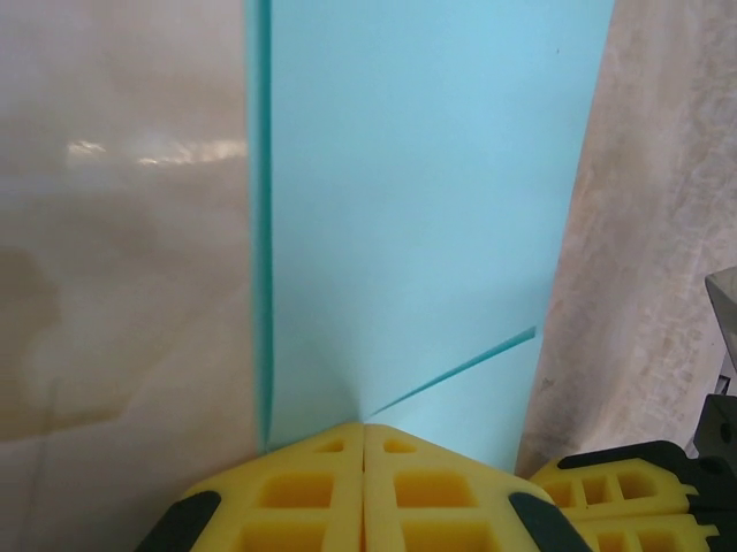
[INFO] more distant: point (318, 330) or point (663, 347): Point (663, 347).
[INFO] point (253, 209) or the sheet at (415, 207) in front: Point (253, 209).
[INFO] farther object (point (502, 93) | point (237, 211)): Point (502, 93).
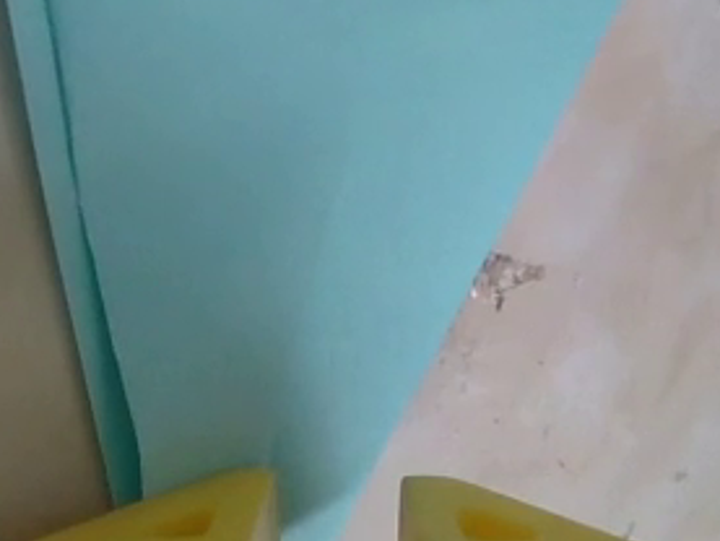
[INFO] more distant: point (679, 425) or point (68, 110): Point (679, 425).
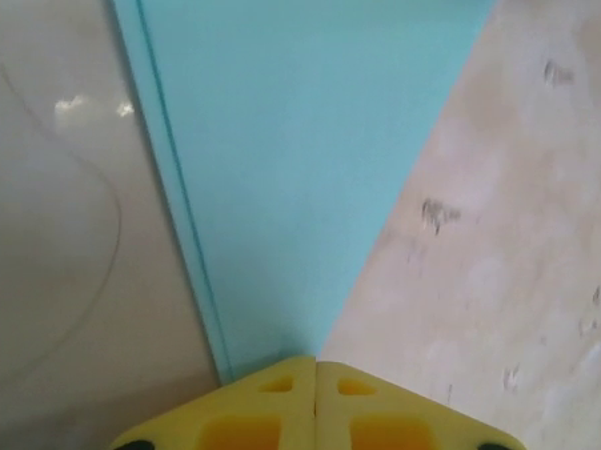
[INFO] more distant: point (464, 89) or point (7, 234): Point (464, 89).
